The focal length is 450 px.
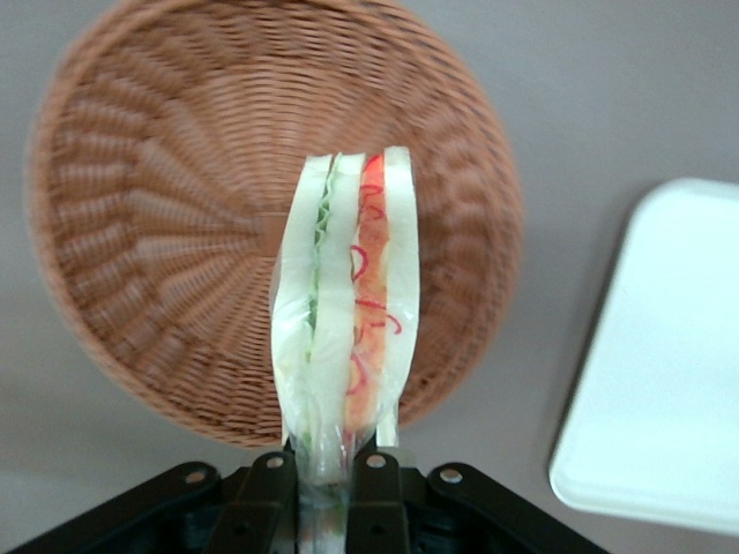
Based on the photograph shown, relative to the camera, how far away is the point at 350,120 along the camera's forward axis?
282mm

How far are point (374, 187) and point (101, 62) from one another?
7.07 inches

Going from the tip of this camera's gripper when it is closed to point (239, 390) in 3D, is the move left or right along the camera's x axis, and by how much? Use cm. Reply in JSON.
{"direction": "left", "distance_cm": 8.6}

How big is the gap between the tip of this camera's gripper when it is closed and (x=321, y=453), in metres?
0.034

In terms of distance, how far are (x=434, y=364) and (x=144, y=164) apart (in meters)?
0.233

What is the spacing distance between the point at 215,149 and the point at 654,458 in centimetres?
40.6

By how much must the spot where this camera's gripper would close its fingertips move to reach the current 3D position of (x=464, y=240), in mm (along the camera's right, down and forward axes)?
(70, -79, 117)

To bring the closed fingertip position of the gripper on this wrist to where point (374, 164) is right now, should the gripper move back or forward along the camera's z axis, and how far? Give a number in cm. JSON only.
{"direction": "forward", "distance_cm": 2.8}

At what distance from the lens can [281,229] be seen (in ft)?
0.997

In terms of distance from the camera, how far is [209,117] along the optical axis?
285 mm

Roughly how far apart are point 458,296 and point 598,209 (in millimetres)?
115

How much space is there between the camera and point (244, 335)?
330 millimetres

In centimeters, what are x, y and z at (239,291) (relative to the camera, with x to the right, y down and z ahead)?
(-9.5, 0.6, 32.0)

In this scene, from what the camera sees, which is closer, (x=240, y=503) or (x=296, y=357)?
(x=240, y=503)

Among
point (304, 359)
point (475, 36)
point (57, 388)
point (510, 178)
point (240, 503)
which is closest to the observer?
point (240, 503)

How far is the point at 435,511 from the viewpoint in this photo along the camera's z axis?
0.105m

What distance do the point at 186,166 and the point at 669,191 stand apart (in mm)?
320

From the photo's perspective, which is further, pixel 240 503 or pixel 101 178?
pixel 101 178

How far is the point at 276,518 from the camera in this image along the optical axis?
9.0 centimetres

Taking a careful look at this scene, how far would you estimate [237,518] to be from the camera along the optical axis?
3.49 inches

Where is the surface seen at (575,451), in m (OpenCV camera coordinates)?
(0.164, 0.136, 0.359)

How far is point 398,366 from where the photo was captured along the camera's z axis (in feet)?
0.462

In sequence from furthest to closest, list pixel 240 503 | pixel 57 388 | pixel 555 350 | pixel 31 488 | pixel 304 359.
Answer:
1. pixel 31 488
2. pixel 57 388
3. pixel 555 350
4. pixel 304 359
5. pixel 240 503

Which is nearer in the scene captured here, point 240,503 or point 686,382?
point 240,503

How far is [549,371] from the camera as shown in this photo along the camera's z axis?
0.340 metres

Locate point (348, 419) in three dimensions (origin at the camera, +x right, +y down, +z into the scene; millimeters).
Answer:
(-7, 40, 132)

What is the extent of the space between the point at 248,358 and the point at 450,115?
8.70 inches
